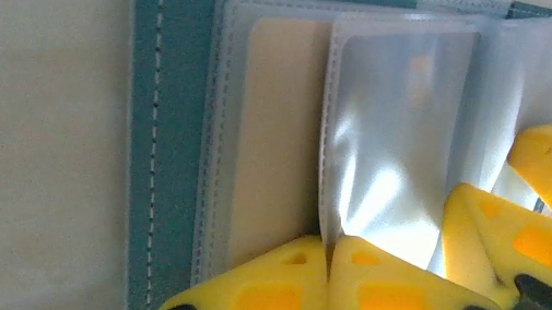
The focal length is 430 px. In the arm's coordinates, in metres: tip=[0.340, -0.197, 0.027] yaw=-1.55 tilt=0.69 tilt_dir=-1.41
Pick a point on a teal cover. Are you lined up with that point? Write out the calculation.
Teal cover: at (168, 143)
Going straight down, the gripper lands at: (296, 231)
Offset right in the image: about -0.028 m
Offset up in the image: about 0.034 m
Image right, in the arm's axes = (cos(yaw), sin(yaw)) = (cos(-1.55), sin(-1.55)) = (0.021, -1.000)
Image up, in the arm's axes = (-sin(yaw), cos(yaw)) = (1.000, 0.021)
Move = offset right * image right + offset up * image up = -0.028 * (0.021, -1.000) + 0.034 * (1.000, 0.021) = (0.033, 0.029) m
Target = tip + move = (0.340, -0.197) + (0.033, 0.029) = (0.373, -0.168) m
Length of the move = sqrt(0.033^2 + 0.029^2) = 0.044 m
Lined up (within 0.02 m)? 0.044 >= 0.02, so no
